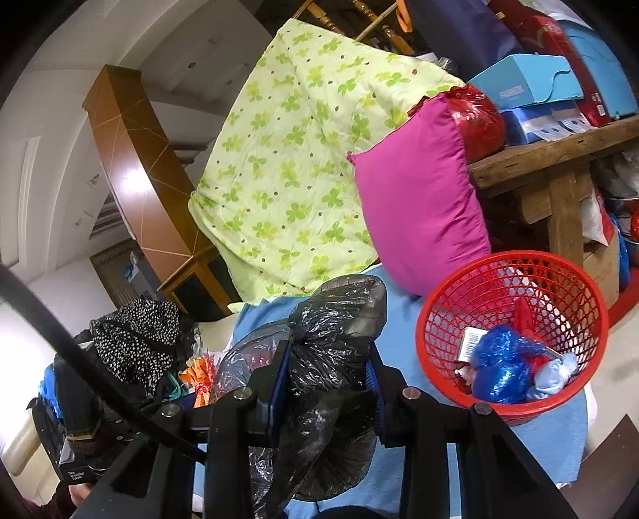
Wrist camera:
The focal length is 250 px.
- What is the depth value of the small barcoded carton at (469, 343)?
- around 27.0 cm
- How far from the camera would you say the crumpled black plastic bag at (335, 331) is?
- around 10.9 cm
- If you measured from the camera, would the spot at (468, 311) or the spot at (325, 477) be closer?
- the spot at (325, 477)
